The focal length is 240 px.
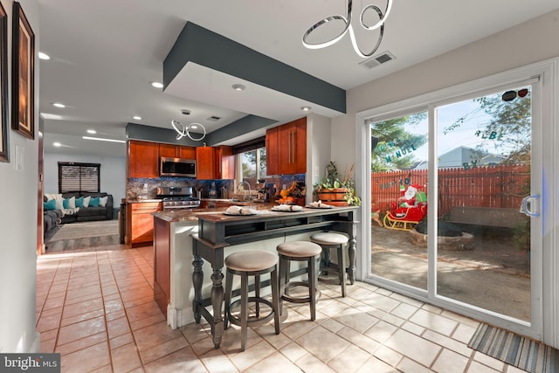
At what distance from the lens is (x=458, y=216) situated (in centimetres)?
236

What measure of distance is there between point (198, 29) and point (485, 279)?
342 cm

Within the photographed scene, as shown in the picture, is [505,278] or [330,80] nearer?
[505,278]

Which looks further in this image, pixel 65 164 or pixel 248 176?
pixel 65 164

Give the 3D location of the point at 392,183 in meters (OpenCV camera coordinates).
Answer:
(1.37, -0.03, 2.85)

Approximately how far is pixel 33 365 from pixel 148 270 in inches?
87.1

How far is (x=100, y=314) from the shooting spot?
7.38 ft

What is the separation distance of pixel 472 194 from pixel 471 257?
621 millimetres

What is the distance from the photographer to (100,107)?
3992 millimetres

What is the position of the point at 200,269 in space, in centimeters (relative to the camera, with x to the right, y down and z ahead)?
(-67, 71, 201)

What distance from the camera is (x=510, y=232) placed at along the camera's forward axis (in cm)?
206

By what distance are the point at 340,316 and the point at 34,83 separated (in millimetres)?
2930

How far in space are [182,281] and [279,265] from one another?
0.87 metres

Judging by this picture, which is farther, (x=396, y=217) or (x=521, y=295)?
(x=396, y=217)

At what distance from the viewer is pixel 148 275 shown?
3.21 metres

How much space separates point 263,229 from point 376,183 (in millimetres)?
1665

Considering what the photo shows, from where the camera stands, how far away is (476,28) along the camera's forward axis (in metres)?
1.95

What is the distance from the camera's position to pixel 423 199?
101 inches

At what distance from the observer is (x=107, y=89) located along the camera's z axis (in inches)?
128

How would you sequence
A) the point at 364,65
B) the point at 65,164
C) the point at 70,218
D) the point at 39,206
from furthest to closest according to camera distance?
the point at 65,164 > the point at 70,218 > the point at 39,206 > the point at 364,65

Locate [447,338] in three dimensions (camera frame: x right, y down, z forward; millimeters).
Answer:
(1335, 1207, 1875)

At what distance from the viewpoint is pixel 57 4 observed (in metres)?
1.73

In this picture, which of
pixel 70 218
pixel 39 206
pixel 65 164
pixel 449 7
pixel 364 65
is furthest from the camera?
pixel 65 164
